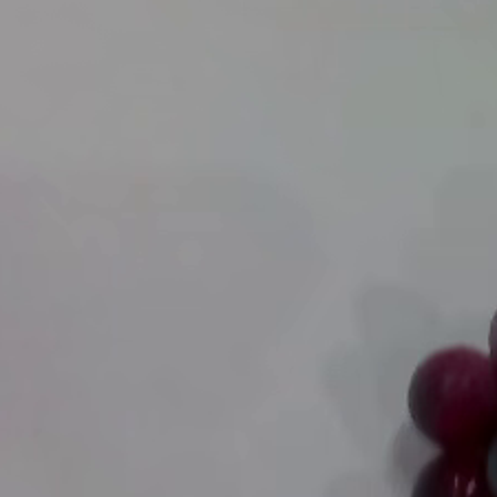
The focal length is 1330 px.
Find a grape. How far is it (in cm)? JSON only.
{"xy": [453, 400], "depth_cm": 24.1}
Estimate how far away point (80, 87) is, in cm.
30.7
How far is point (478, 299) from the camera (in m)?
0.293
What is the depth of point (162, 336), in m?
0.263
